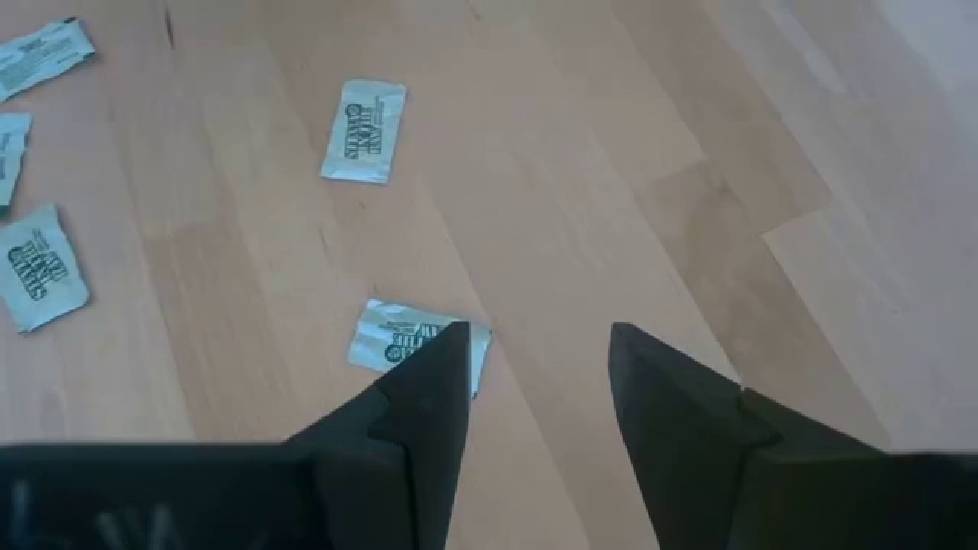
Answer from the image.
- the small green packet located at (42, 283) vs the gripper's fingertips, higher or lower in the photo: higher
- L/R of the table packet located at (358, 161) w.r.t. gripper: left
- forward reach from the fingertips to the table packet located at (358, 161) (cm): 16.8
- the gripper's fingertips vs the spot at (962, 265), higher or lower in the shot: lower
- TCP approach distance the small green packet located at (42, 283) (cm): 12.2
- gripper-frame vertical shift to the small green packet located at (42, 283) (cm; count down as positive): 3.1
